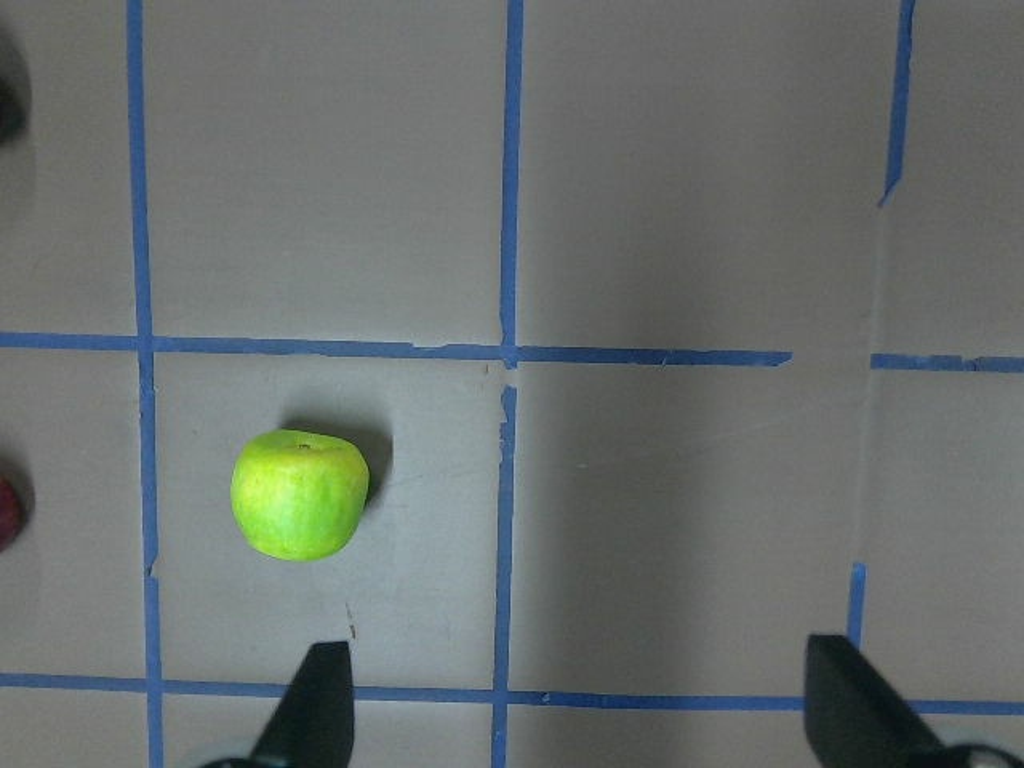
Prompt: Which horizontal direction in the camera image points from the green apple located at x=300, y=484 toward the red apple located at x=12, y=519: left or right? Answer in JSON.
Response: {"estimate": "left"}

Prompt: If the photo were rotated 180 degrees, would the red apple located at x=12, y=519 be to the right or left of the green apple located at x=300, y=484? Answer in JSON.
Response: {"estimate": "right"}

